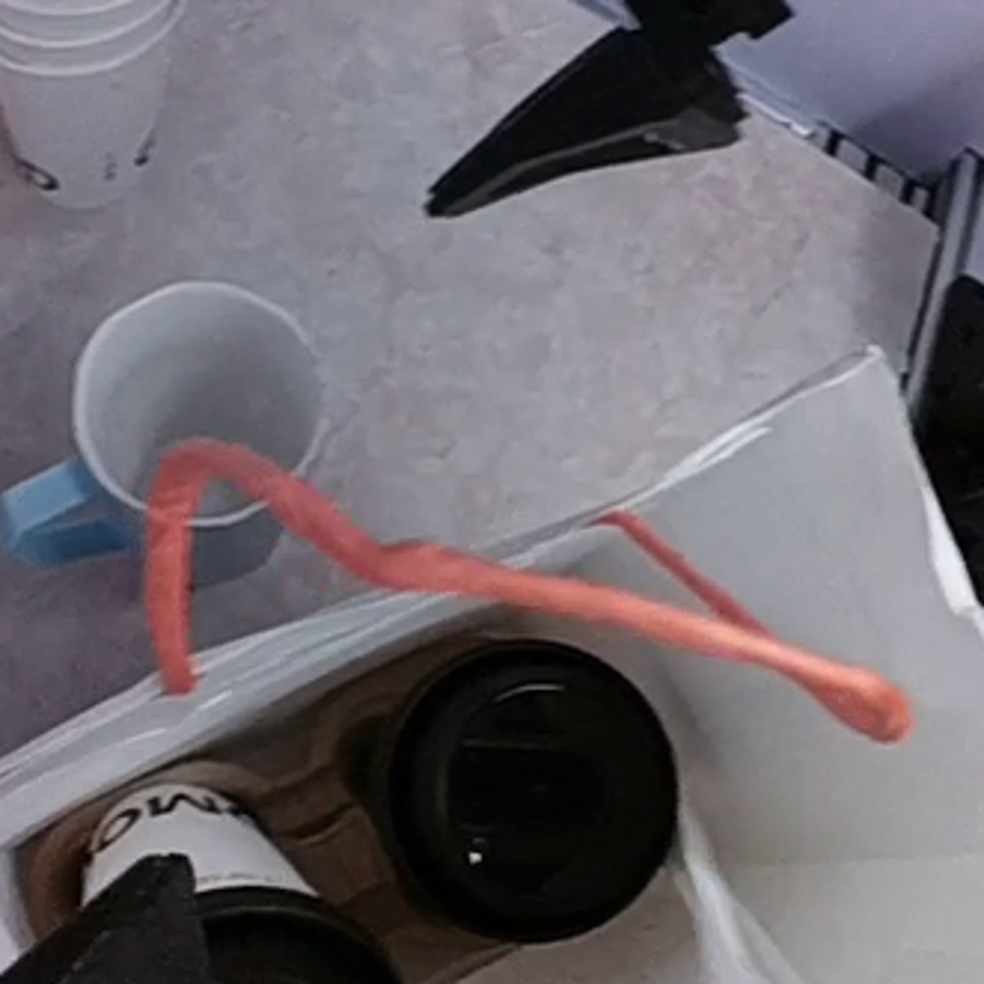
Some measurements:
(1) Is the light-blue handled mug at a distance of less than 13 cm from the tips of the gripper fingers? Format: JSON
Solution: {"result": false}
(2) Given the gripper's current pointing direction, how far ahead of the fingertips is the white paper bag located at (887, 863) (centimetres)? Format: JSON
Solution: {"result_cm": 9.6}
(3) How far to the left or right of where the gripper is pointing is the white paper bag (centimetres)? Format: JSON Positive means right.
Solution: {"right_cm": 6.5}
